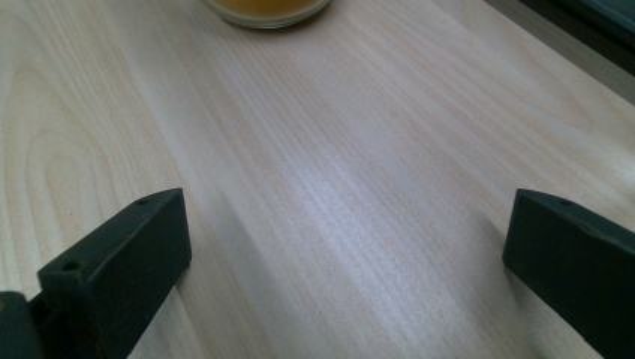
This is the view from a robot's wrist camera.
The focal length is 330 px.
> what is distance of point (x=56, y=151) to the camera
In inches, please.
The camera is 6.1 inches from point (x=56, y=151).
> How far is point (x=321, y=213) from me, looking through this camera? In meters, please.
Estimated at 0.142 meters.
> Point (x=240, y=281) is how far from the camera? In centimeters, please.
Somewhere near 12.8 centimeters.
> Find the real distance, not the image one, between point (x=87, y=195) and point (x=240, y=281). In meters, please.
The distance is about 0.082 meters.
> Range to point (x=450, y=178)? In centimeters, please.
Around 14.9 centimeters.
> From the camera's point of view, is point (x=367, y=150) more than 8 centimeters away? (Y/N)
Y.
